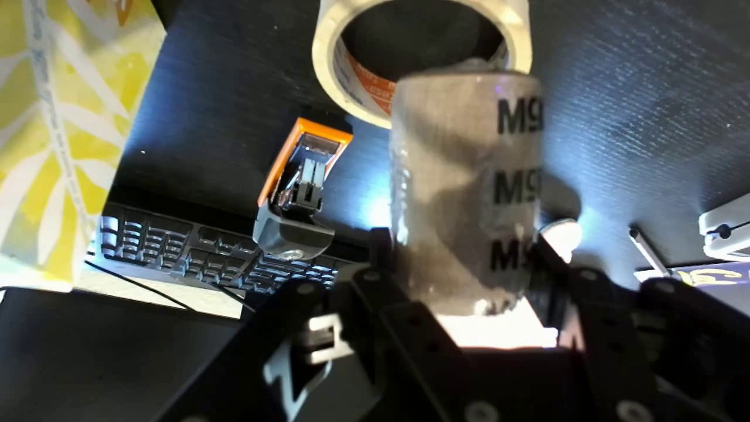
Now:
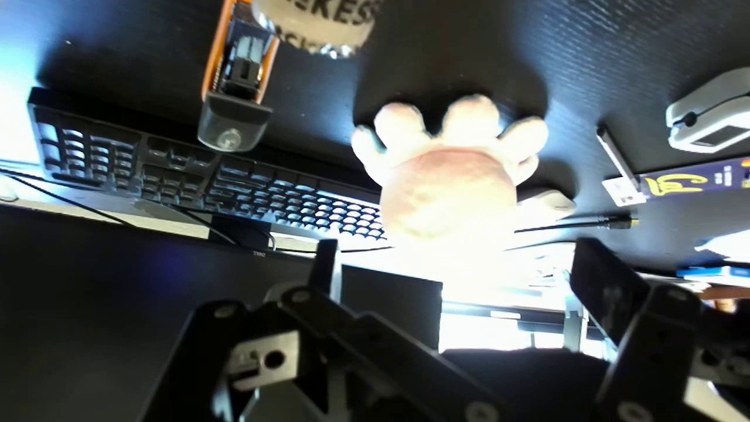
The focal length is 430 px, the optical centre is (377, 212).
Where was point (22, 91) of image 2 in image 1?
hidden
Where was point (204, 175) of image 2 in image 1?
[246, 258]
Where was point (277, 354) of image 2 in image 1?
on the gripper
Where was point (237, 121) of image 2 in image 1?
[303, 245]
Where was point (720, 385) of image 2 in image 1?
on the gripper
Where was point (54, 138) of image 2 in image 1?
[114, 228]
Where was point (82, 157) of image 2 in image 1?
[136, 243]
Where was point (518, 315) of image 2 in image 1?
hidden
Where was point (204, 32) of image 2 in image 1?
[267, 148]
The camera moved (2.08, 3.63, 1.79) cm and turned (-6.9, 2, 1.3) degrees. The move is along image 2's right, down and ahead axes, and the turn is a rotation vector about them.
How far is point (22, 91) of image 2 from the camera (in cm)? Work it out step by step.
Same point in image 1: hidden, so can't triangulate
Depth ≈ 35.7 cm
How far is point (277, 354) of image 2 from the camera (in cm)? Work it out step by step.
Same point in image 1: it moves with the camera, so can't triangulate
Depth ≈ 11.4 cm
